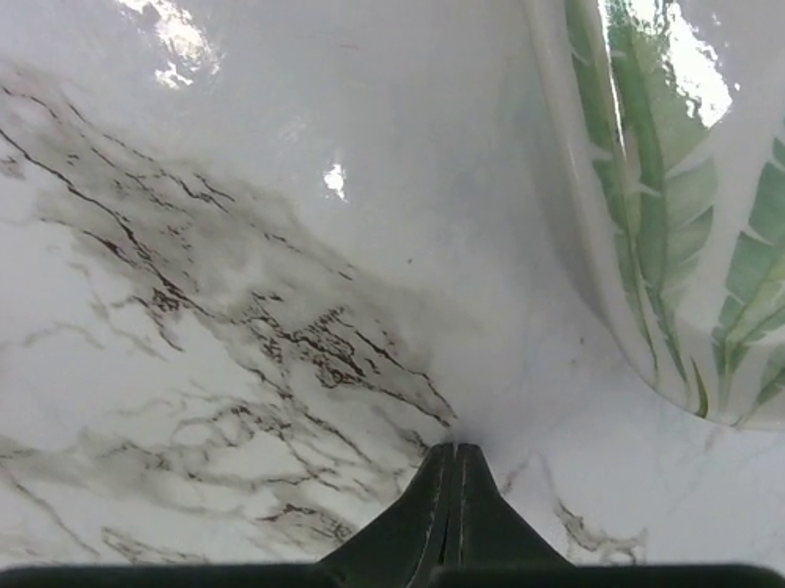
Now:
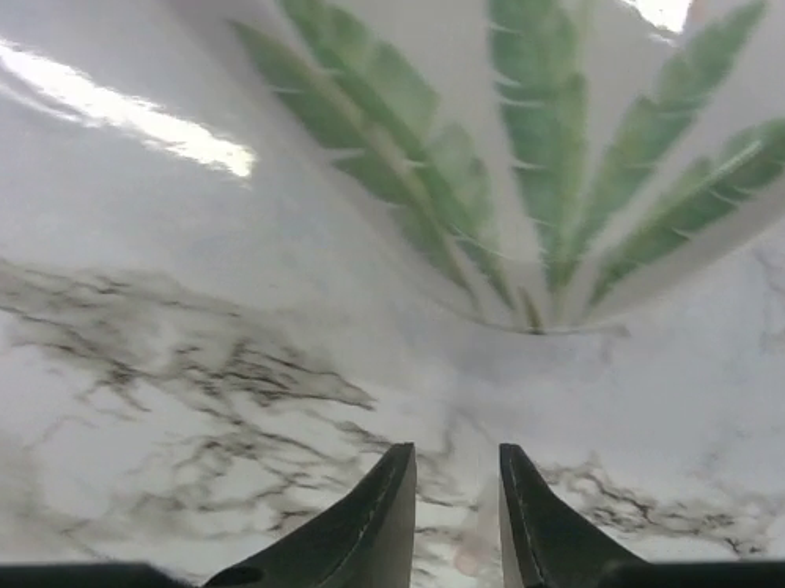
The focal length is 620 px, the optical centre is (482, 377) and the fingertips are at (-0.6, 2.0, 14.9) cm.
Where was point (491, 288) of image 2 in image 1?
[668, 351]
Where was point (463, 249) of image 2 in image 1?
[649, 297]
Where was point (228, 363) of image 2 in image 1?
[309, 328]
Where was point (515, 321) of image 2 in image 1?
[687, 397]
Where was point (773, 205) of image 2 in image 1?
out of view
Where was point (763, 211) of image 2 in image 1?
out of view
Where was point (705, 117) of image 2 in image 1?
out of view
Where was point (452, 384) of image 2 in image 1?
[545, 425]
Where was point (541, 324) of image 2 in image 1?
[709, 408]
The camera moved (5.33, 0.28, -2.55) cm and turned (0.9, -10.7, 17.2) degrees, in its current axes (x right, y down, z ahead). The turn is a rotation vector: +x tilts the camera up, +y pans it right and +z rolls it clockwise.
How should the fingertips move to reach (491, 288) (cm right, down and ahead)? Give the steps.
Match in image 1: (668, 351)
Lens distortion: small
With the camera's turn undone = (668, 351) rotated by (-0.9, 10.7, -17.2) degrees = (785, 283)
Shift in x = 785 − 491 = 294 px
Pixels from centre = 785 − 482 = 303 px
Depth = (focal length × move right − pixels from centre × move ahead) / shift = (620 × 5.33 − 303 × (-2.55)) / 294 = (3304.6 − (-772.65)) / 294 = 4077.25 / 294 = 13.9 cm
Right of the camera = (x − centre x) × depth / focal length = (491 − 482) × 13.9 / 620 = 0.2 cm
Down from the camera = (y − centre y) × depth / focal length = (288 − 377) × 13.9 / 620 = -2.0 cm
From the fingertips = (right, down, depth) − fingertips = (0.2, -2.0, 13.9) − (-0.6, 2.0, 14.9) = (0.8, -4.0, -1.0) cm
Between the fingers? no
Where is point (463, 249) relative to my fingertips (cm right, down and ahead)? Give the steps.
Match in image 1: (649, 297)
Lens distortion: small
With the camera's turn undone = (649, 297) rotated by (-0.9, 10.7, -17.2) degrees = (746, 235)
Shift in x = 746 − 463 = 283 px
Pixels from centre = 746 − 482 = 264 px
Depth = (focal length × move right − pixels from centre × move ahead) / shift = (620 × 5.33 − 264 × (-2.55)) / 283 = (3304.6 − (-673.2)) / 283 = 3977.8 / 283 = 14.1 cm
Right of the camera = (x − centre x) × depth / focal length = (463 − 482) × 14.1 / 620 = -0.4 cm
Down from the camera = (y − centre y) × depth / focal length = (249 − 377) × 14.1 / 620 = -2.9 cm
From the fingertips = (right, down, depth) − fingertips = (-0.4, -2.9, 14.1) − (-0.6, 2.0, 14.9) = (0.2, -4.9, -0.8) cm
Between the fingers? no
